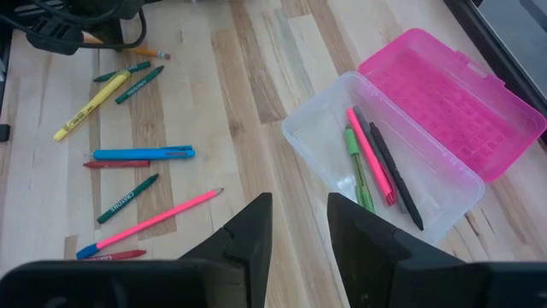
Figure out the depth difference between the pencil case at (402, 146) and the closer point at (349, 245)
27.9 centimeters
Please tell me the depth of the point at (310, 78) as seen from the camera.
41.3 centimeters
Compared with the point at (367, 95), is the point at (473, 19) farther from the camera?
yep
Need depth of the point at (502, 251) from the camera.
31.5 centimeters
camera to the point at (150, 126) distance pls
38.8 centimeters
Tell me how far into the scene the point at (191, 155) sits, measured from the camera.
36.1 centimeters
